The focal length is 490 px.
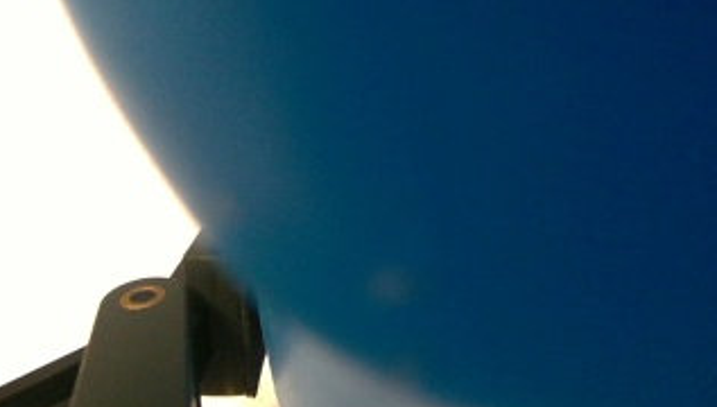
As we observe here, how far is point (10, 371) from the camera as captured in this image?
152 mm

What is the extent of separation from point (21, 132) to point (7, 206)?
1.67 inches

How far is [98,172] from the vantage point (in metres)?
0.200

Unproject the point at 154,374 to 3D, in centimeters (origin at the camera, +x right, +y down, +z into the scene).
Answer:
(-2.7, 2.3, 6.6)

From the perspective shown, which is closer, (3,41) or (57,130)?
(57,130)

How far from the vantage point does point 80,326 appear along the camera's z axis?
0.528 ft

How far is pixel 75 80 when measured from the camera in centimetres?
23.4

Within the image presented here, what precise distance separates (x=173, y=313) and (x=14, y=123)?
0.193 meters

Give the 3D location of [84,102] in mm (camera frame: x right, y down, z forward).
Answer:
(-127, -47, 224)

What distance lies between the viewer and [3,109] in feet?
0.725

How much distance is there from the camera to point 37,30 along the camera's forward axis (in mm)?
257

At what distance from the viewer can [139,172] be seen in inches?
7.87

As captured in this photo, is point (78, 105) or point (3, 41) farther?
point (3, 41)

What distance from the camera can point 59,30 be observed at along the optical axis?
0.257m

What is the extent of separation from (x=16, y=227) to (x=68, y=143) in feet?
0.142

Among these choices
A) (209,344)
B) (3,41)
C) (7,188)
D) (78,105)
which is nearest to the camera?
(209,344)

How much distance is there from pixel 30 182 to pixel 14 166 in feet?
0.043

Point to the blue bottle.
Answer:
(510, 136)
